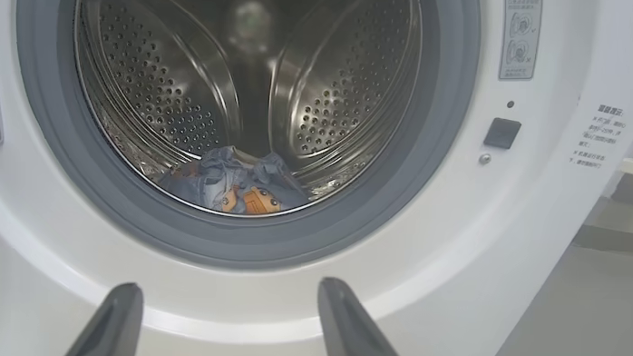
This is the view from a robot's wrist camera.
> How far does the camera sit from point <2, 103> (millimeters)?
About 295 millimeters from the camera.
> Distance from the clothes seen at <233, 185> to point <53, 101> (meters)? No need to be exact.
The distance is about 0.23 meters.
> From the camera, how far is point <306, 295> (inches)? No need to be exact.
It's roughly 16 inches from the lens.
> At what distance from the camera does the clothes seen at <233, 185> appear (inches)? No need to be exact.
Estimated at 20 inches.
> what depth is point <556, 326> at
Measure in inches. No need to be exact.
Looks like 36 inches.
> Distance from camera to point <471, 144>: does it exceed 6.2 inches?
yes
